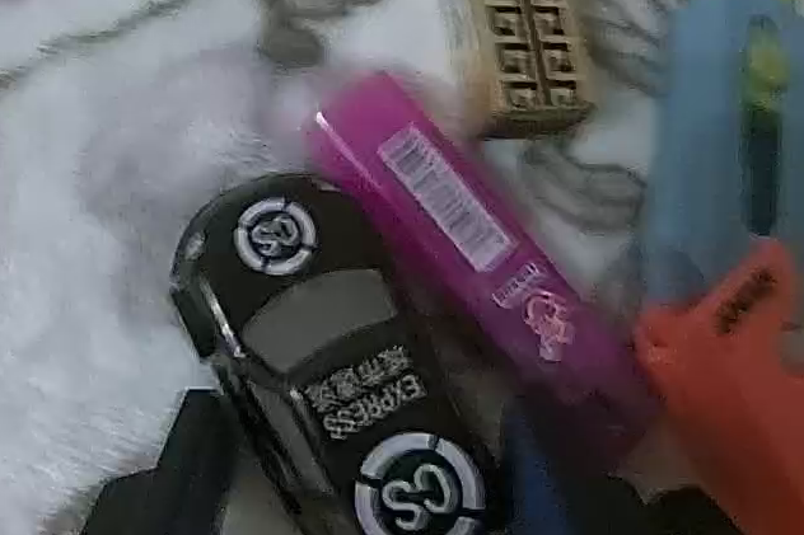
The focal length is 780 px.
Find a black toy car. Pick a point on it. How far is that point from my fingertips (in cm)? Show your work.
Where the fingertips would meet: pixel (357, 413), depth ≈ 13.1 cm
Black toy car: pixel (345, 407), depth ≈ 10.4 cm
Forward = object depth - fingertip depth = 10.4 - 13.1 = -2.7 cm
Right of the fingertips ≈ -0.2 cm
Down from the fingertips ≈ -0.8 cm
Distance = √(forward² + right² + down²) = √((-2.7)² + (-0.2)² + (-0.8)²) = 2.8 cm
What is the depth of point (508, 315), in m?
0.126
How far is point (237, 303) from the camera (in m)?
0.111
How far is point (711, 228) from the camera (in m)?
0.130
